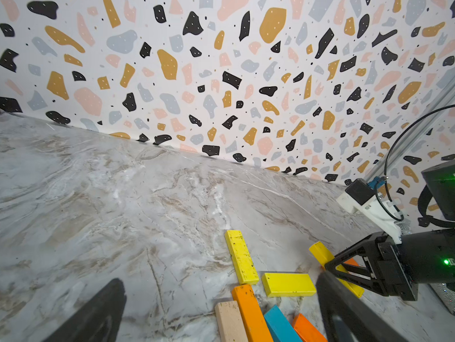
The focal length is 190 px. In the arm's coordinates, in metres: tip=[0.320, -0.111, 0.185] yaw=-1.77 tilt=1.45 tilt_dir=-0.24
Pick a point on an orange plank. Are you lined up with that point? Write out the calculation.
Orange plank: pixel (257, 330)
Where the gripper would land if it went straight down: below the image
Offset right in the image ~ 0.114 m
Offset up in the image ~ 0.048 m
Image right, in the arm's axes = (cos(yaw), sin(yaw)) = (cos(-1.77), sin(-1.77)) = (-0.198, -0.980)
Image up, in the arm's axes = (-sin(yaw), cos(yaw)) = (0.980, -0.198)
Move = offset right * image right + offset up * image up = 0.114 * (-0.198, -0.980) + 0.048 * (0.980, -0.198) = (0.024, -0.121) m
Target = tip + move = (0.320, -0.111) + (0.024, -0.121) = (0.344, -0.232) m
Length of the move = sqrt(0.024**2 + (-0.121)**2) = 0.123 m
Lined up (within 0.02 m)? 0.123 >= 0.02, so no
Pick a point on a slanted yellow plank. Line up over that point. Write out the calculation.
Slanted yellow plank: pixel (322, 253)
Where the gripper would land if it went straight down: below the image
Offset right in the image ~ 0.247 m
Offset up in the image ~ 0.160 m
Image right, in the arm's axes = (cos(yaw), sin(yaw)) = (cos(-1.77), sin(-1.77)) = (-0.198, -0.980)
Image up, in the arm's axes = (-sin(yaw), cos(yaw)) = (0.980, -0.198)
Move = offset right * image right + offset up * image up = 0.247 * (-0.198, -0.980) + 0.160 * (0.980, -0.198) = (0.108, -0.274) m
Target = tip + move = (0.320, -0.111) + (0.108, -0.274) = (0.428, -0.385) m
Length of the move = sqrt(0.108**2 + (-0.274)**2) = 0.295 m
Already lined up (within 0.02 m)? 0.295 >= 0.02, so no
